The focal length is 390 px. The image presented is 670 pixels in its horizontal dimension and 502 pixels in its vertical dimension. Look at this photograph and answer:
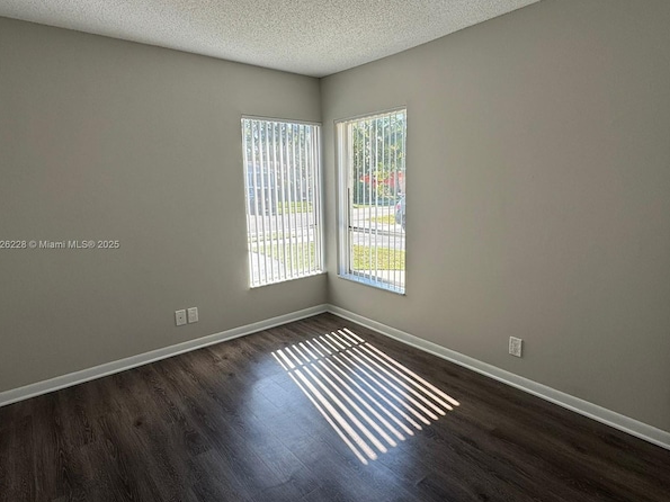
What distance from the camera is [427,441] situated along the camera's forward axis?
7.25 ft

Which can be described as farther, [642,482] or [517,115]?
[517,115]

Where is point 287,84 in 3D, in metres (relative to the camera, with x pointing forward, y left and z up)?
(3.78, 0.46, 1.62)

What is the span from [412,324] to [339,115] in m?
2.14

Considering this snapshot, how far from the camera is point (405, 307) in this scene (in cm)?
351

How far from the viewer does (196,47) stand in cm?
303

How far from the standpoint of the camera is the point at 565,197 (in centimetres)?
235

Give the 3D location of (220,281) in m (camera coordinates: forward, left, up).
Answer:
(3.57, 1.05, -0.28)

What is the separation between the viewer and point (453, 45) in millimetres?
2809

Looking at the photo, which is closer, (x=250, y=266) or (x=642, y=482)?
(x=642, y=482)

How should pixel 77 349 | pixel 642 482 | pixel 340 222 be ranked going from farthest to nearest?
pixel 340 222 → pixel 77 349 → pixel 642 482

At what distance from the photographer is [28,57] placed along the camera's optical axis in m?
2.50

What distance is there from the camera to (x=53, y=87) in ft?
8.55

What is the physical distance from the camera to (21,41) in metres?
2.47

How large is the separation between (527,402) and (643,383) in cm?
65

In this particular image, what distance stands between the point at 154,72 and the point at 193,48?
1.16 feet

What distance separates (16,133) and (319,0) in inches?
82.9

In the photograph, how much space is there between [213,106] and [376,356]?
2.55 meters

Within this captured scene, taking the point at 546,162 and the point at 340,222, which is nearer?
the point at 546,162

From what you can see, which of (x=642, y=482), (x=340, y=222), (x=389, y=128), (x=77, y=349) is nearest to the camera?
(x=642, y=482)

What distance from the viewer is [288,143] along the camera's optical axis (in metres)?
3.85

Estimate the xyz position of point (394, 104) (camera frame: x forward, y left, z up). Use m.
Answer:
(3.29, -0.51, 1.25)

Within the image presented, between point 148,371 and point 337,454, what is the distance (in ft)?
5.81
